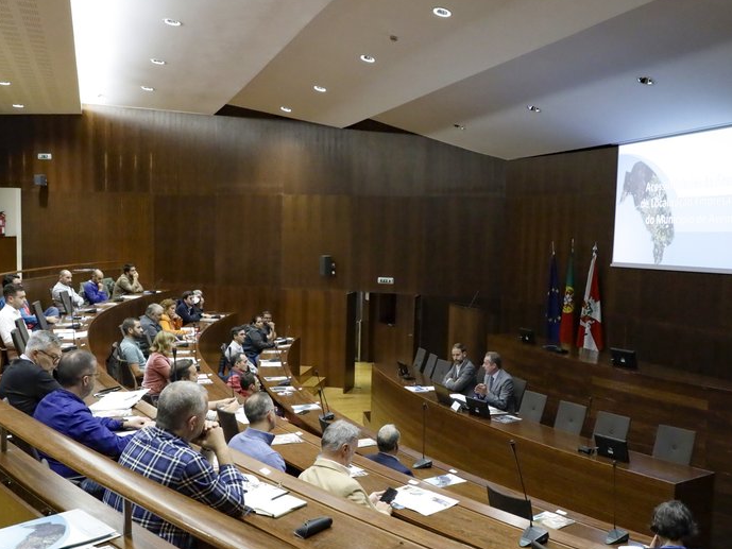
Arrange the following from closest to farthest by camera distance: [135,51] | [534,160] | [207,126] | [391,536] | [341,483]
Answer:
[391,536] → [341,483] → [135,51] → [534,160] → [207,126]

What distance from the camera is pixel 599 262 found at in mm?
9290

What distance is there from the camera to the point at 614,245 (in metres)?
9.03

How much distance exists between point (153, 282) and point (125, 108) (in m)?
3.08

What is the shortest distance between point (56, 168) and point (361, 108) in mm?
5784

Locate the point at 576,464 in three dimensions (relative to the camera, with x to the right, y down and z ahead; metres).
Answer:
(1.58, 1.43, 5.24)

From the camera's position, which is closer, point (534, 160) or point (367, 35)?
point (367, 35)

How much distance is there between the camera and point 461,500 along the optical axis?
3.47 m

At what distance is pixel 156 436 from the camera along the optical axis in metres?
2.10

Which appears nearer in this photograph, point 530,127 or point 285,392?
point 285,392

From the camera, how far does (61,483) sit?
1992 millimetres

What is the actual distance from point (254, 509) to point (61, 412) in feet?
3.61

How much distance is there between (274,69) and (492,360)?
479 centimetres

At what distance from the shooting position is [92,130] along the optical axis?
12.4 meters

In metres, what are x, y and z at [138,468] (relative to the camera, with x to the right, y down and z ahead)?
(-0.65, 0.56, 2.00)

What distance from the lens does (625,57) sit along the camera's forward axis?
6.63 meters

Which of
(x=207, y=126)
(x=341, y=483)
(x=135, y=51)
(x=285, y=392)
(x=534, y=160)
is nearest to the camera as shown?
(x=341, y=483)

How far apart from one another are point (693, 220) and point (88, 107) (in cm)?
986

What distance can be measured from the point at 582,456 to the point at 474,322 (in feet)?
16.2

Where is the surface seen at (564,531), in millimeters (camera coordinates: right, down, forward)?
(1012, 1311, 3538)

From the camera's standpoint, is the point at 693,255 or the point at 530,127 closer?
the point at 693,255

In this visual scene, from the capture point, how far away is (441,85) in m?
8.04

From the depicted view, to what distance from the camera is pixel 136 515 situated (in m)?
1.92
